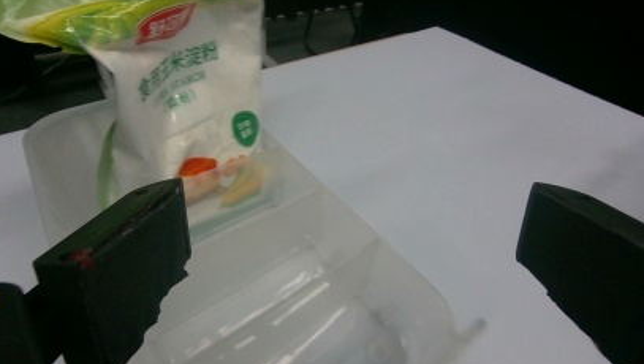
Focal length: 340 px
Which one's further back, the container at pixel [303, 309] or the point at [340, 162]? the point at [340, 162]
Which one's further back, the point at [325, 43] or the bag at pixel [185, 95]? the point at [325, 43]
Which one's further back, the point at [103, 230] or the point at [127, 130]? the point at [127, 130]
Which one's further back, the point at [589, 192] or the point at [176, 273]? the point at [589, 192]
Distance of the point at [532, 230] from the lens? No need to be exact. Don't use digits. eight centimetres
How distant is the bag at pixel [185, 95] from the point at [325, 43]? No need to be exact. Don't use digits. one hundred ninety-six centimetres
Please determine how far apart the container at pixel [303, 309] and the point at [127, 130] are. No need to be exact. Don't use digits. thirteen centimetres
